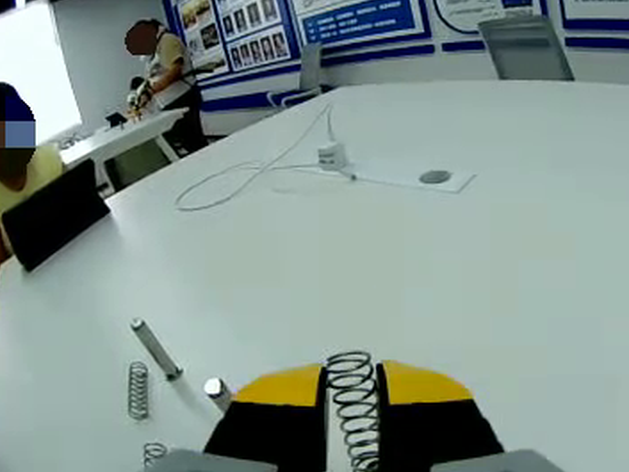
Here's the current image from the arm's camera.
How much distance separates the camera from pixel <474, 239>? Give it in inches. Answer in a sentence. Its depth is about 12.6 inches.
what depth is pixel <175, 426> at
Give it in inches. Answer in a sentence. That's 9.0 inches.
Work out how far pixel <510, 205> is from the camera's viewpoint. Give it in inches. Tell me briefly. 13.7 inches from the camera.
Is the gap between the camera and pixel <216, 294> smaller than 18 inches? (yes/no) Yes.
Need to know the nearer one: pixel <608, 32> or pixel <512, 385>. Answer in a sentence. The nearer one is pixel <512, 385>.
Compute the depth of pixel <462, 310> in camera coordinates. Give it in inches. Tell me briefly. About 10.0 inches from the camera.
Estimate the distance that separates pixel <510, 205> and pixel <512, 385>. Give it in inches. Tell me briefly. approx 8.6 inches
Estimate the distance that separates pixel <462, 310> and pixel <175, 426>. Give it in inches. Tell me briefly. Roughly 8.7 inches.
